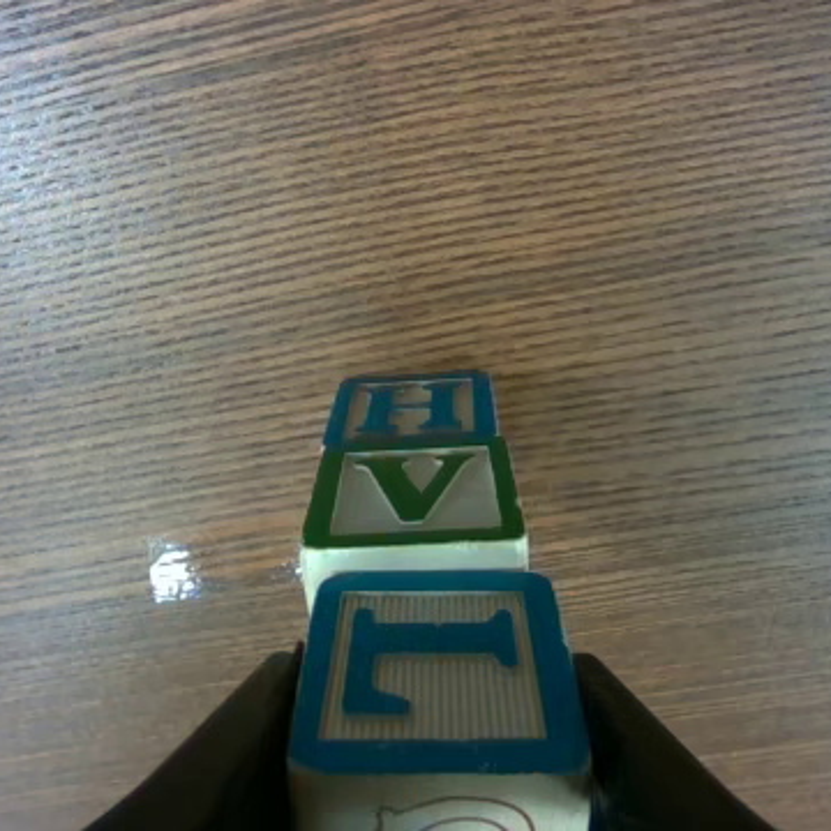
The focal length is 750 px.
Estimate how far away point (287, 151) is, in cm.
13.2
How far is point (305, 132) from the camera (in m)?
0.13
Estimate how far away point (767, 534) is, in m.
0.17
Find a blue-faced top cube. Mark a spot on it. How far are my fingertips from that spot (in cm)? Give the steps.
Where the fingertips would meet: at (432, 688), depth ≈ 9.5 cm
Blue-faced top cube: at (398, 412), depth ≈ 13.4 cm
Forward = object depth − fingertip depth = 13.4 − 9.5 = 3.9 cm
Right of the fingertips ≈ -0.6 cm
Down from the fingertips ≈ -3.5 cm
Distance = √(forward² + right² + down²) = √(3.9² + (-0.6)² + (-3.5)²) = 5.3 cm
